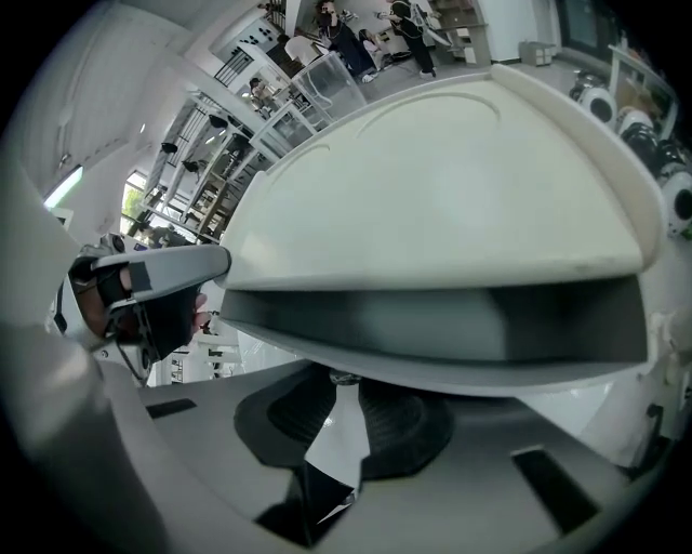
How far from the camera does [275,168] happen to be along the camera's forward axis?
14.9 centimetres

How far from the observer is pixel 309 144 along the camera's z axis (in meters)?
0.125

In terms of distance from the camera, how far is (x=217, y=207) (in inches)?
63.50

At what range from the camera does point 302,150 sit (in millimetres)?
131

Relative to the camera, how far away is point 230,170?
7.774 feet

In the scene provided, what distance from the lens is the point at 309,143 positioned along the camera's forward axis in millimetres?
125

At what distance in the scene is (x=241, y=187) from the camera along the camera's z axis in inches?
104.68

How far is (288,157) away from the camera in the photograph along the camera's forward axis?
139 millimetres

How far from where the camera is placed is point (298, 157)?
0.131 m
